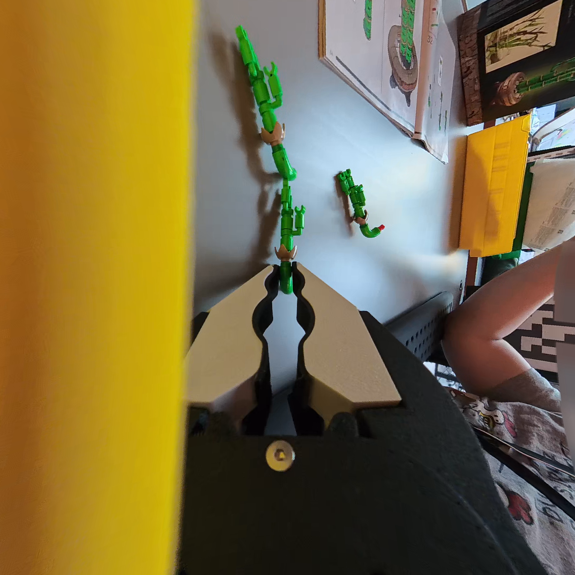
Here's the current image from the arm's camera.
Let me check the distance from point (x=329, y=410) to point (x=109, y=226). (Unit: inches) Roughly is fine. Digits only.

3

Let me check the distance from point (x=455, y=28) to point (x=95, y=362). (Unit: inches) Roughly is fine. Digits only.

25

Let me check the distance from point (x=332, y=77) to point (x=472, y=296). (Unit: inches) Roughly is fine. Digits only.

20

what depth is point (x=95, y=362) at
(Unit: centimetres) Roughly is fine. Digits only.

3

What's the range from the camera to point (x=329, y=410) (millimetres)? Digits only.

70

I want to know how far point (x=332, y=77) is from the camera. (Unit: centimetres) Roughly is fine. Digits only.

18

